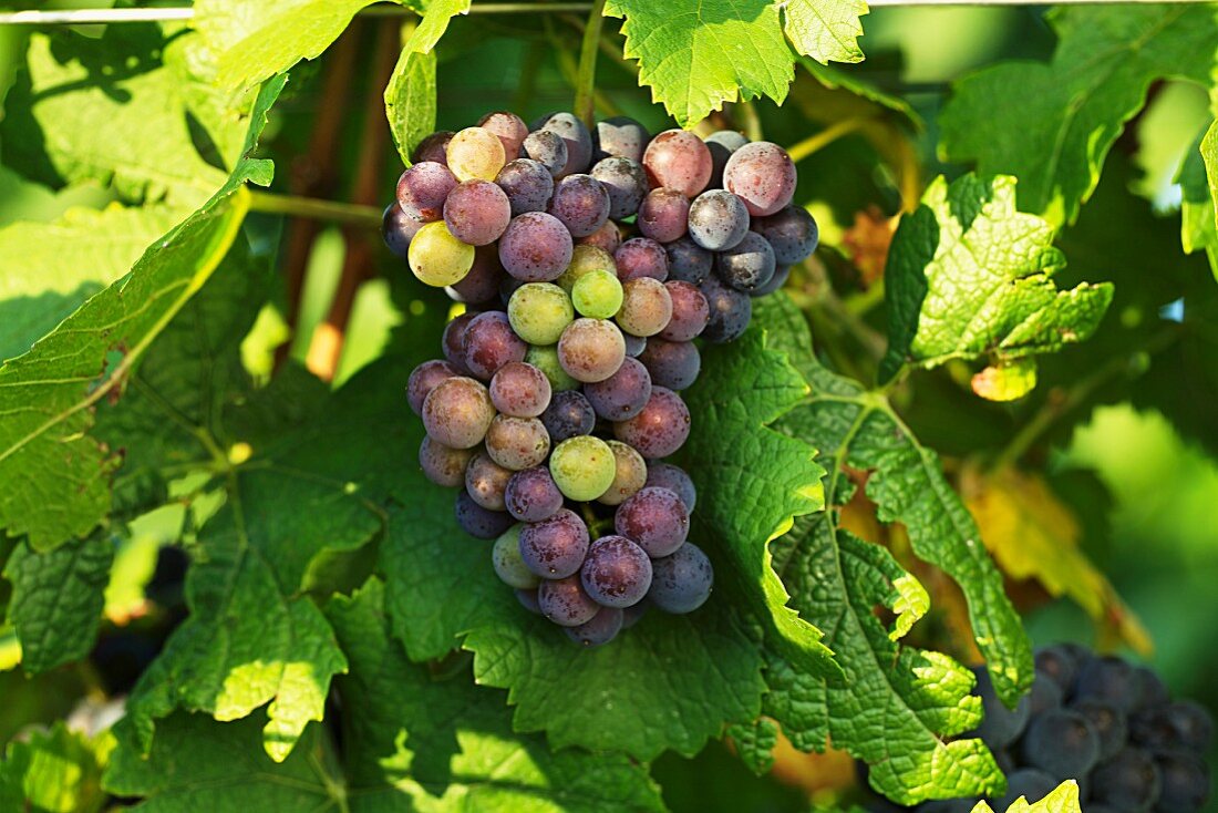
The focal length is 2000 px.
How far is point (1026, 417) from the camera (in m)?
0.655
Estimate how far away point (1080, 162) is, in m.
0.504
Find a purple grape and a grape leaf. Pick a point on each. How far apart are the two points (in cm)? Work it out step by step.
Purple grape: at (657, 425), depth ≈ 42.1 cm
Grape leaf: at (978, 280), depth ≈ 46.4 cm
Offset across the image ≈ 8.3 cm
Depth offset = 46.4 - 42.1 = 4.3 cm
Distance = √(offset across the image² + depth offset²) = √(8.3² + 4.3²) = 9.3 cm
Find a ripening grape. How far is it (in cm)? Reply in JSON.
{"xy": [760, 177], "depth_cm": 42.5}
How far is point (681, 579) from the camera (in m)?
0.419
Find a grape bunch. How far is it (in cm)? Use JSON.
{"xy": [585, 342], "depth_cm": 40.7}
